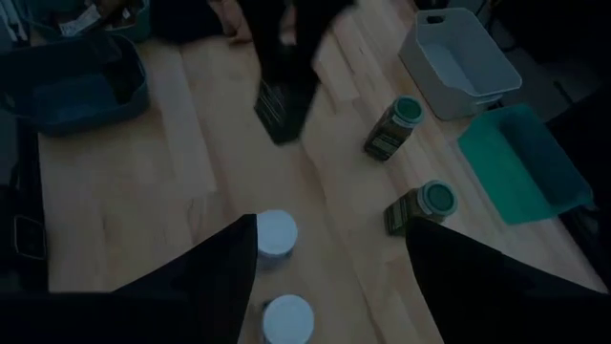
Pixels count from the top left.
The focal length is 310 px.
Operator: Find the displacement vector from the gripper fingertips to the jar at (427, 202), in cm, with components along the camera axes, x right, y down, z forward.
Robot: (12.7, 1.4, 24.8)
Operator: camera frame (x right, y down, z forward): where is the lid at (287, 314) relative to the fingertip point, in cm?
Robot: (-2.8, 10.6, 16.3)
